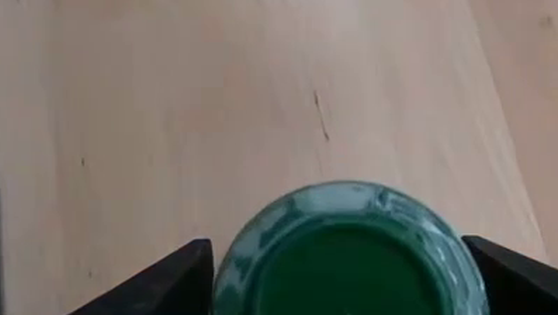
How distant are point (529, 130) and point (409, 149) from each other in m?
0.05

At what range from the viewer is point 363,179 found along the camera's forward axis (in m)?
0.18

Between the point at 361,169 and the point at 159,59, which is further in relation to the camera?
the point at 159,59

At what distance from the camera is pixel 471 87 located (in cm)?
19.1

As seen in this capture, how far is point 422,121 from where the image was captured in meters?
0.19

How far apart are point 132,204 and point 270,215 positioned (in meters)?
0.13

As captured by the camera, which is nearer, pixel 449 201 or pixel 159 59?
pixel 449 201

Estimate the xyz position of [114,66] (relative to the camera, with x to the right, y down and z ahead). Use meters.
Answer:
(-0.073, -0.040, 0.207)

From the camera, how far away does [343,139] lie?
0.622 ft

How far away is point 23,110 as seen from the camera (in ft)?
0.67

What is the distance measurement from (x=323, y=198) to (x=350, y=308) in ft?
0.06

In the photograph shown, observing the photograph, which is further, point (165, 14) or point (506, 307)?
point (165, 14)

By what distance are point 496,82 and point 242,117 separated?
10.8 centimetres

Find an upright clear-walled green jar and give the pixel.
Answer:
(347, 301)

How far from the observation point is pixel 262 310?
0.07m

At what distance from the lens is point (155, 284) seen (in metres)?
0.08

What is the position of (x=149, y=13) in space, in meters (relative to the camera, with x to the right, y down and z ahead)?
(-0.059, -0.066, 0.213)

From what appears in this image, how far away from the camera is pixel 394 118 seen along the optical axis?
19.0cm
